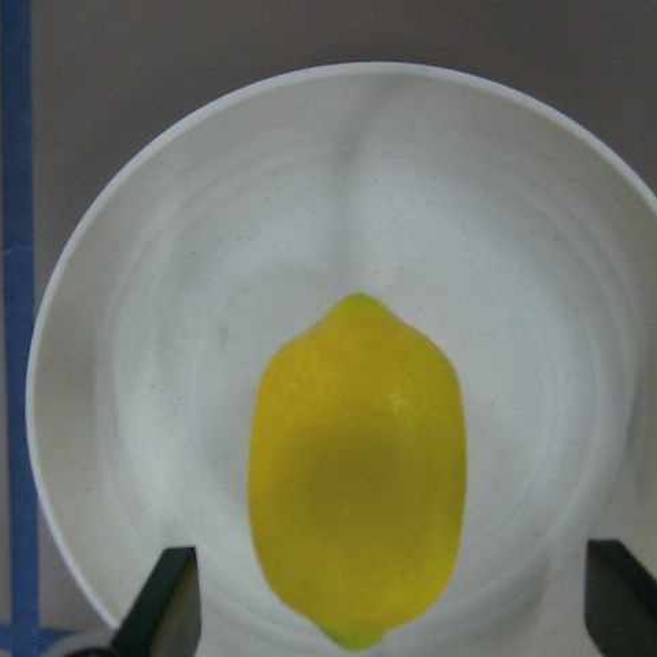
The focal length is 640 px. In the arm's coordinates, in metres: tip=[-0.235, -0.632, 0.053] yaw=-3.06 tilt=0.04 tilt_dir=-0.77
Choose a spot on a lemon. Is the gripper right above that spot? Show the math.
Lemon: pixel (360, 464)
Where the gripper would land: (387, 557)
Gap right in the image ≈ -0.007 m
Gap up in the image ≈ 0.028 m
Image right, in the arm's axes = (cos(yaw), sin(yaw)) = (cos(-3.06), sin(-3.06)) = (-0.997, -0.082)
Image up, in the arm's axes = (-sin(yaw), cos(yaw)) = (0.082, -0.997)
Move = gap right × image right + gap up × image up = -0.007 × (-0.997, -0.082) + 0.028 × (0.082, -0.997) = (0.009, -0.027) m
New position = tip + move = (-0.235, -0.632) + (0.009, -0.027) = (-0.226, -0.659) m
Length of the move = √(0.009² + (-0.027)²) = 0.028 m
Lined up (within 0.02 m)? 0.028 ≥ 0.02, so no
